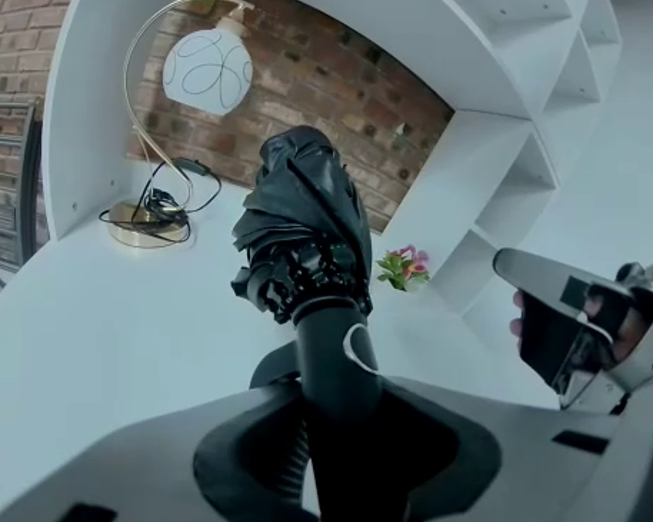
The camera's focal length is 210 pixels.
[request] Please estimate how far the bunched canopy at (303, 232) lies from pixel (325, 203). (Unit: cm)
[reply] 1.9cm
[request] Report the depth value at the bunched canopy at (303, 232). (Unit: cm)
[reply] 11.1cm
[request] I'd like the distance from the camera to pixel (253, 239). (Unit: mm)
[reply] 115mm
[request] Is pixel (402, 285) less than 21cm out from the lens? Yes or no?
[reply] no
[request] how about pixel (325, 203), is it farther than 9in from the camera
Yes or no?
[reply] no
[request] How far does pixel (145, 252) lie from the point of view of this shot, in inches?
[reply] 11.5in
